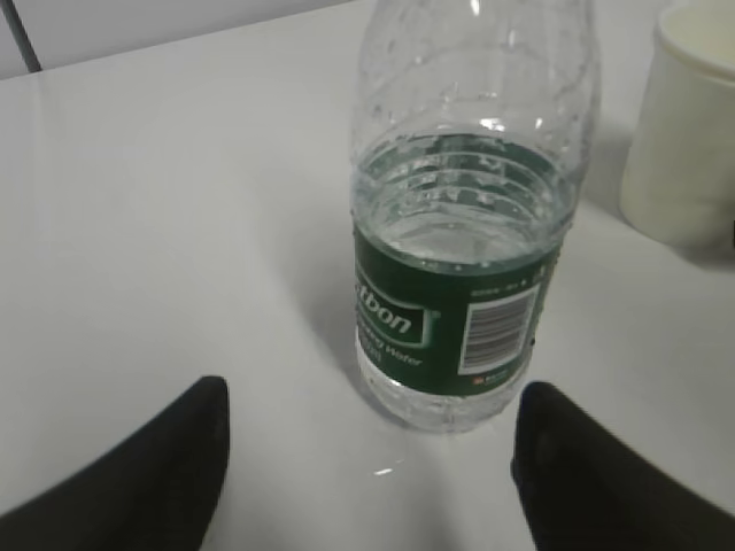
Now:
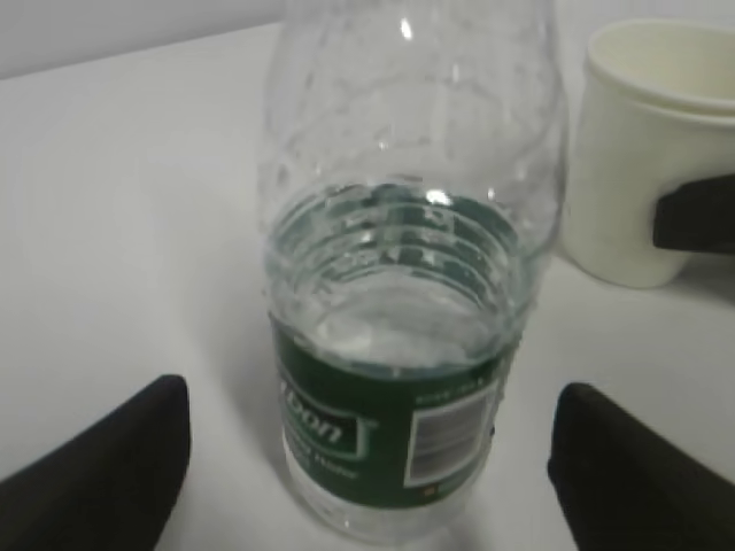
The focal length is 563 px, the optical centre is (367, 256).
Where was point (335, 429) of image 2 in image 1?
[405, 321]
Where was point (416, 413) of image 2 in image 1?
[471, 306]
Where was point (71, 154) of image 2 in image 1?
[161, 115]
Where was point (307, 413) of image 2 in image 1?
[382, 310]
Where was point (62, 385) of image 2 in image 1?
[170, 304]
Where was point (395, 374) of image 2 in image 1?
[456, 269]
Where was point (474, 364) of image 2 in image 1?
[519, 266]
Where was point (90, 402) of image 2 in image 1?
[193, 318]
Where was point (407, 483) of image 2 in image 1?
[460, 371]
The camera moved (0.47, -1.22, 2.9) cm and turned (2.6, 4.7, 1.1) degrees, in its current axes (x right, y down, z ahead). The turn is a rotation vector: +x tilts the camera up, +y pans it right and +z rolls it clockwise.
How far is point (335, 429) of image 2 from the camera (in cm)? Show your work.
In image 1: (405, 321)
Lens distortion: small
Corrected for the turn = (405, 321) rotated by (-2.6, -4.7, -1.1) degrees = (360, 347)
Parallax in y = 347 - 429 = -82 px
Pixels from centre = 347 - 256 = 91 px
Depth = (focal length · move down - pixels from centre · move ahead) / parallax = (563 · (-1.22) - 91 · 2.9) / (-82) = (-686.86 - 263.9) / (-82) = -950.76 / (-82) = 11.6 cm
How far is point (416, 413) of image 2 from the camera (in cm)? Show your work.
In image 1: (471, 306)
Lens distortion: small
Corrected for the turn = (471, 306) rotated by (-2.6, -4.7, -1.1) degrees = (425, 330)
Parallax in y = 330 - 413 = -83 px
Pixels from centre = 330 - 256 = 74 px
Depth = (focal length · move down - pixels from centre · move ahead) / parallax = (563 · (-1.22) - 74 · 2.9) / (-83) = (-686.86 - 214.6) / (-83) = -901.46 / (-83) = 10.9 cm
